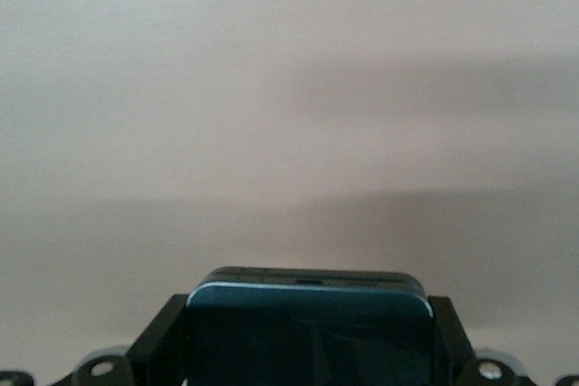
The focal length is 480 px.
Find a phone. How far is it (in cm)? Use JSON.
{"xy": [303, 352], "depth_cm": 13.3}
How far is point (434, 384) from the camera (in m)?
0.14
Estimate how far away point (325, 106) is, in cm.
26.5
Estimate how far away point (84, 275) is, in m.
0.29
